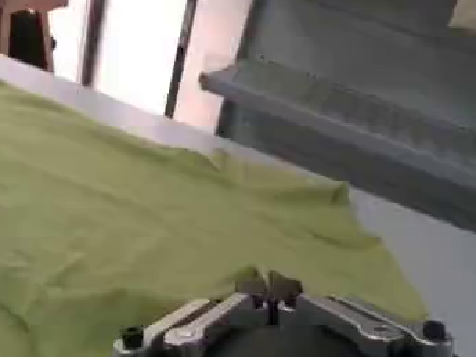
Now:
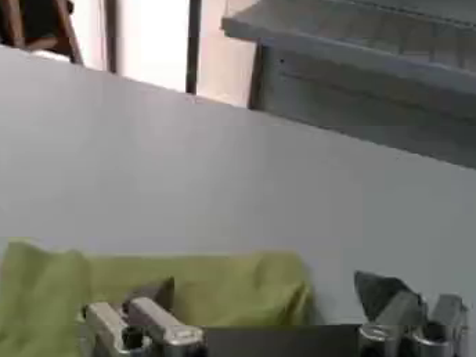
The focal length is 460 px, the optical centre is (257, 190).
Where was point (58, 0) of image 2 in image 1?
[45, 36]
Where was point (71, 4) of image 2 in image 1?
[54, 42]
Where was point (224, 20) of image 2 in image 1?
[202, 74]
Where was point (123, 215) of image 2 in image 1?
[144, 189]
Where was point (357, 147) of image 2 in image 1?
[306, 174]
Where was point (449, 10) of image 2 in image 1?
[388, 94]
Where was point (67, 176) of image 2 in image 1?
[101, 161]
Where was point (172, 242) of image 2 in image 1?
[179, 209]
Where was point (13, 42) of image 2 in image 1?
out of view
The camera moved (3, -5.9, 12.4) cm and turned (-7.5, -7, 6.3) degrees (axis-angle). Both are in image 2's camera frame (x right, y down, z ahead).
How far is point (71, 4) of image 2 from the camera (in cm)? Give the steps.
Same point in image 1: (54, 42)
Lens distortion: small
Without the rotation = (54, 42) rotated by (7.5, 7, -6.3) degrees = (92, 2)
Shift in x = 92 - 71 = 21 px
Pixels from centre = 92 - 257 = -165 px
Depth = (focal length * move right - pixels from centre * move ahead) / shift = (460 * 3 - (-165) * 12.4) / 21 = (1380 - (-2046)) / 21 = 3426 / 21 = 163.1 cm
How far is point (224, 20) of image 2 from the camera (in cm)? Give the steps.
Same point in image 1: (202, 74)
Lens distortion: small
Without the rotation = (202, 74) rotated by (7.5, 7, -6.3) degrees = (241, 13)
Shift in x = 241 - 224 = 17 px
Pixels from centre = 241 - 257 = -16 px
Depth = (focal length * move right - pixels from centre * move ahead) / shift = (460 * 3 - (-16) * 12.4) / 17 = (1380 - (-198.4)) / 17 = 1578.4 / 17 = 92.8 cm
